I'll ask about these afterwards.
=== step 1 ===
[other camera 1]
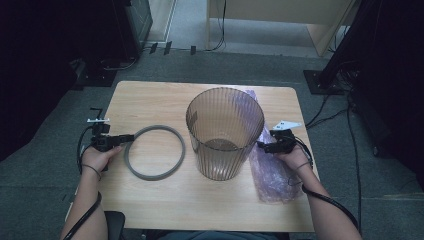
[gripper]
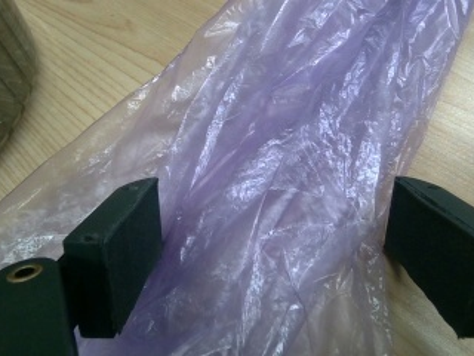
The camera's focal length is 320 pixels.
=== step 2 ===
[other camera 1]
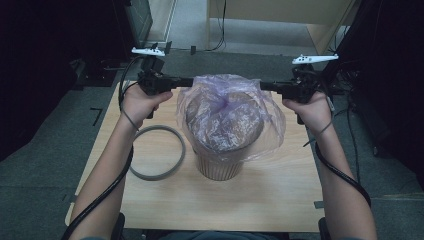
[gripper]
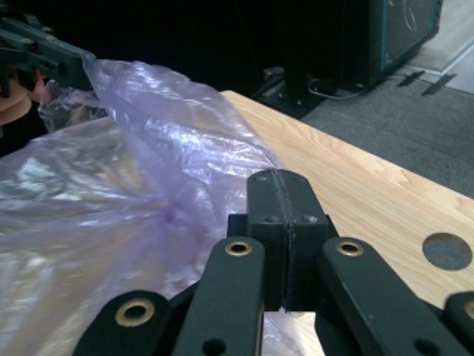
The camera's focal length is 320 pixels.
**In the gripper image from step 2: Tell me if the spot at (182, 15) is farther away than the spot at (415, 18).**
No.

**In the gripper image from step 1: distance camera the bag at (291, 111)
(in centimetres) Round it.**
Approximately 13 cm.

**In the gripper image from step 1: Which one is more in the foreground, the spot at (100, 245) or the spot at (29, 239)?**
Looks like the spot at (100, 245).

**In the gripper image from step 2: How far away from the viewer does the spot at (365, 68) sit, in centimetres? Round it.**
It's roughly 150 cm from the lens.

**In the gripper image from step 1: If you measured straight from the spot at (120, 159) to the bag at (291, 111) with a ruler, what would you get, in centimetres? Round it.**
~7 cm

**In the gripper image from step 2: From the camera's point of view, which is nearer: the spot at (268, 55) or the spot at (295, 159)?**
The spot at (295, 159).

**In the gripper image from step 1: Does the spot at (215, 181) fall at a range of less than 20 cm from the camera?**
Yes.

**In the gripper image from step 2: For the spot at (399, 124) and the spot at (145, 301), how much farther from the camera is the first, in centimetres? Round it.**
Something like 137 cm.

